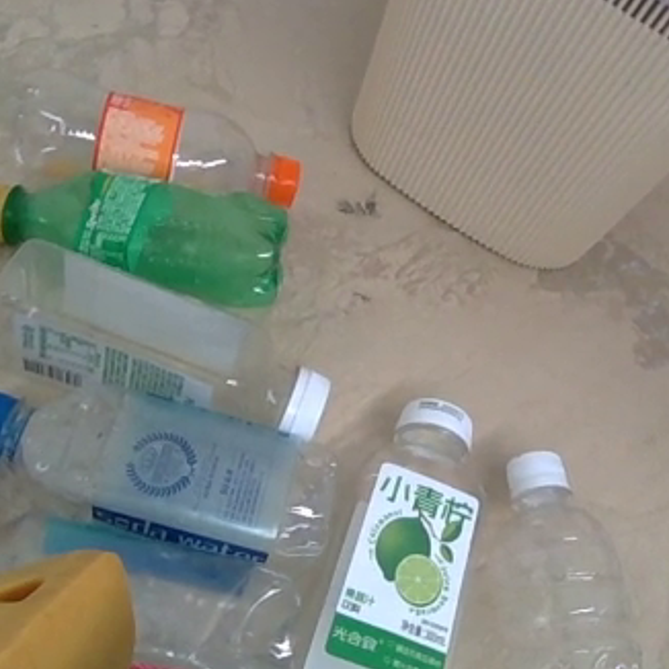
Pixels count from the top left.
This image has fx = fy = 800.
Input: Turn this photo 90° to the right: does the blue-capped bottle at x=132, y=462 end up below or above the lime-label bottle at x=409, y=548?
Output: Above.
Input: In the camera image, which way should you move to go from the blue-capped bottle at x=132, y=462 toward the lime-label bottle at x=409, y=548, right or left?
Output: Right.
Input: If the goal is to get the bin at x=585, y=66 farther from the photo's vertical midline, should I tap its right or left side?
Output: Left.
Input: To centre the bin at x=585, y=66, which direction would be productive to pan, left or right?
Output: Right.
